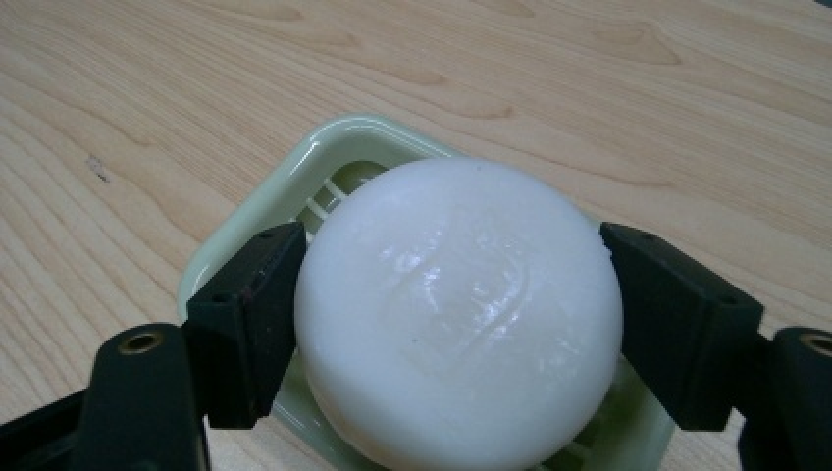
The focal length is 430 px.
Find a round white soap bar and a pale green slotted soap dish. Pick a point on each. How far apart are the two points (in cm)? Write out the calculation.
Round white soap bar: at (458, 299), depth ≈ 7.5 cm
Pale green slotted soap dish: at (360, 144), depth ≈ 13.6 cm
Gap in the image plane ≈ 4.7 cm
Depth gap = 13.6 - 7.5 = 6.1 cm
Total distance = √(gap in the image plane² + depth gap²) = √(4.7² + 6.1²) = 7.7 cm
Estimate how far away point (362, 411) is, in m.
0.072
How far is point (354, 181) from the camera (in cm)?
14.3
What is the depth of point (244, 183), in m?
0.166
